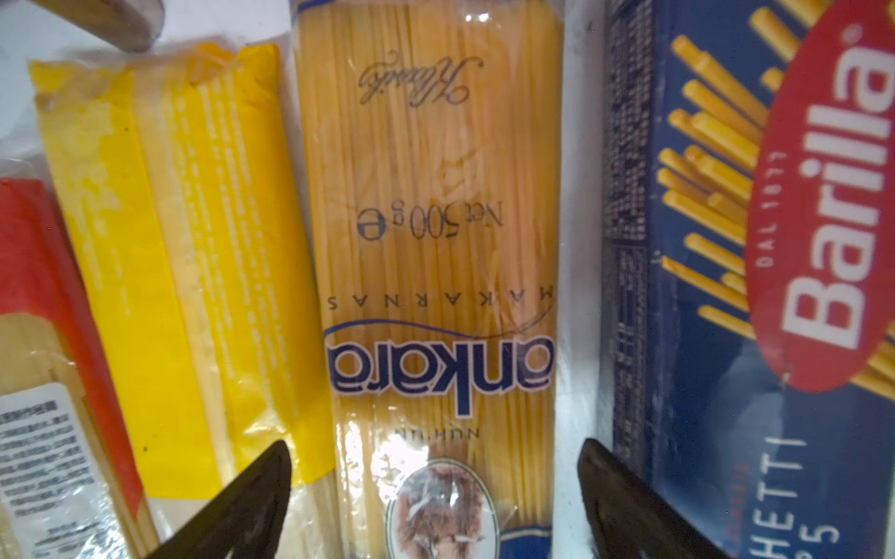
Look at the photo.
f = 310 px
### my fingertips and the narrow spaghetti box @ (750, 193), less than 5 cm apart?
no

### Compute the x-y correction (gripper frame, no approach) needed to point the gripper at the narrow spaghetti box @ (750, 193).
7.8 cm to the right / 7.1 cm up

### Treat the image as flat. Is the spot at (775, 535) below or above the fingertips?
below

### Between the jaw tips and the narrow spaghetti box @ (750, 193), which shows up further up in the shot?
the narrow spaghetti box @ (750, 193)

